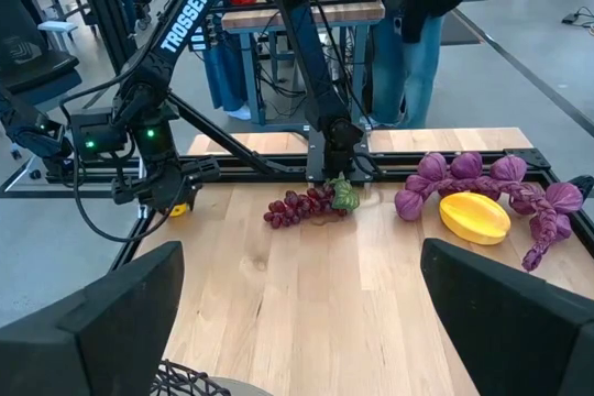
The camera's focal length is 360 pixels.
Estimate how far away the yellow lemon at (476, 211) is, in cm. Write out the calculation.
Real span ≈ 7.4 cm
Endpoints: (463, 238), (484, 196)
Span in pixels = √((484 − 463)² + (238 − 196)²) = 47 px
Distance from the camera = focal length × real span ÷ span in pixels = 360 × 7.4 ÷ 47 = 56.7 cm
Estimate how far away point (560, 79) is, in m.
2.681
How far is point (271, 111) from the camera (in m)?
2.584
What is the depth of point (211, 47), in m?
2.179
